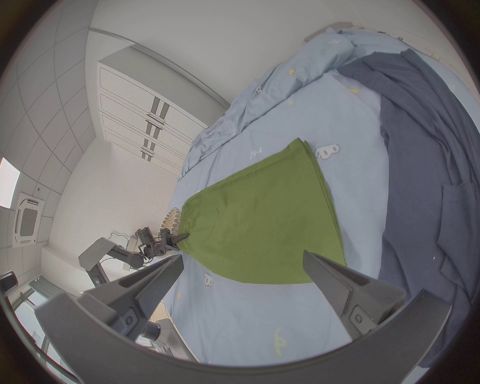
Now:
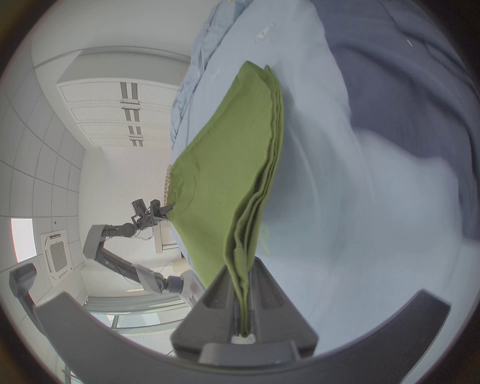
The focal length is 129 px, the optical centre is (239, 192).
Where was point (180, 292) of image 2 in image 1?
[154, 339]
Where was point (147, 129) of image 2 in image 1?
[161, 150]
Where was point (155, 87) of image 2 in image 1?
[185, 117]
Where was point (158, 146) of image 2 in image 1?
[165, 168]
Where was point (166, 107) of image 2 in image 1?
[187, 138]
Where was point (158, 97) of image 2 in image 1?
[183, 127]
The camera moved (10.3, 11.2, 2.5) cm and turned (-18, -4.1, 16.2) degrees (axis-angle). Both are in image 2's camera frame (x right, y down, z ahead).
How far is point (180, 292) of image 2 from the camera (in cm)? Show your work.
Match in image 1: (154, 339)
Lens distortion: too large to triangulate
Depth: about 44.4 cm
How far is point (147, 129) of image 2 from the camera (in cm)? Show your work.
Match in image 1: (161, 150)
Lens distortion: too large to triangulate
Depth: about 158.5 cm
